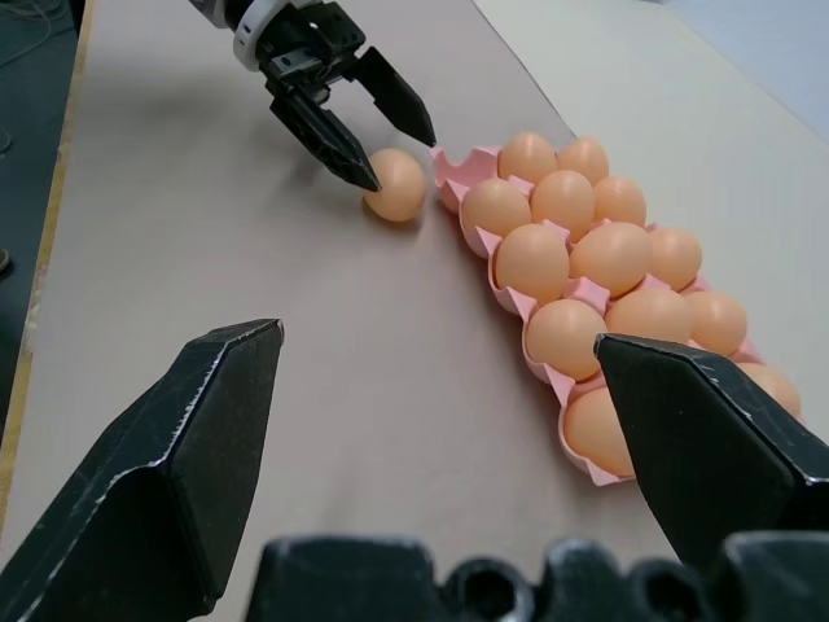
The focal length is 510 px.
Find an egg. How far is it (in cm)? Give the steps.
Location: (395, 183)
Edges: (390, 221), (402, 151)
Span in the image = sqrt((402 - 390)**2 + (221 - 151)**2) = 71 px
Real span ~ 4.5 cm
Depth = focal length * real span / span in the image = 510 * 4.5 / 71 = 32.3 cm
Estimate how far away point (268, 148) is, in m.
0.340
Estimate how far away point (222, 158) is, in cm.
32.2
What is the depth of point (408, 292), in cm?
28.8
